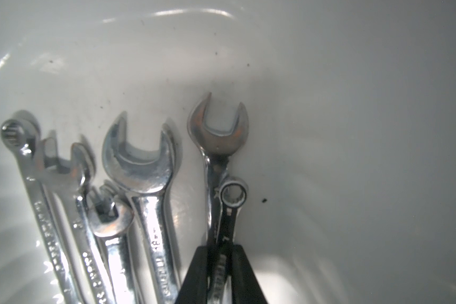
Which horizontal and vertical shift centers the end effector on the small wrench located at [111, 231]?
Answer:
Translate 54 millimetres left and 11 millimetres up.
